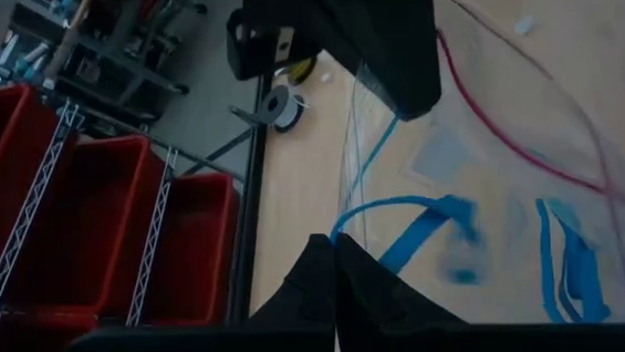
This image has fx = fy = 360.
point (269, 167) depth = 22.0 in
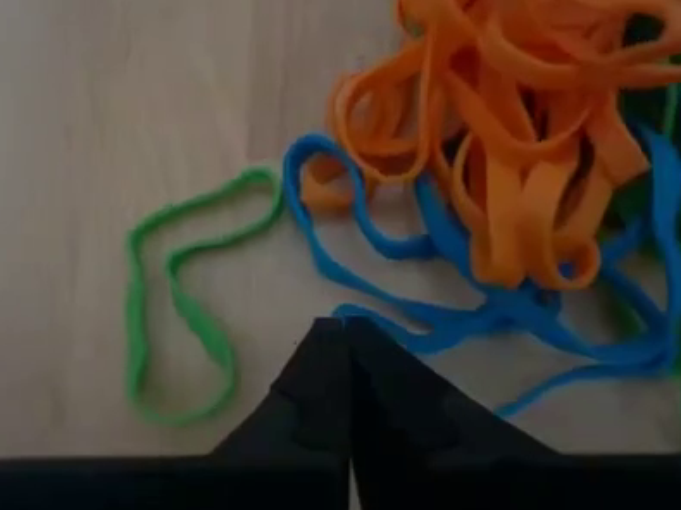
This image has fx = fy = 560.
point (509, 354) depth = 5.2 in
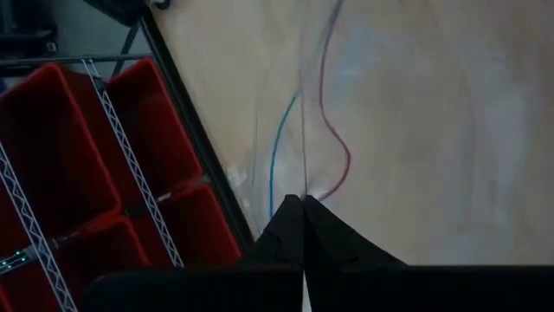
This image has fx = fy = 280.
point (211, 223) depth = 49.0 in
